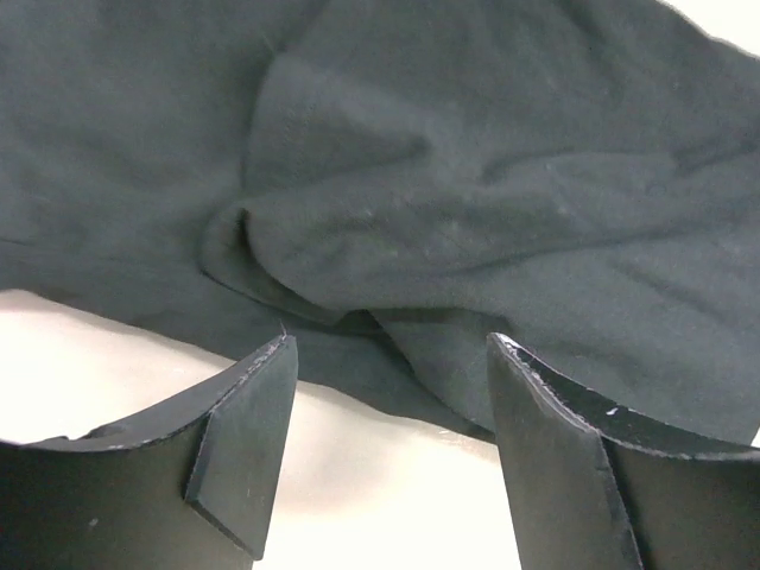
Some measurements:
**Question:** Depth to the black cloth near [394, 181], please.
**Answer:** 17.4 centimeters

**Question:** Tell me if the tool tip is pointed at the black cloth near [394, 181] with no more than 4.1 centimeters of miss. Write 1 for yes and 0 for no.
**Answer:** 1

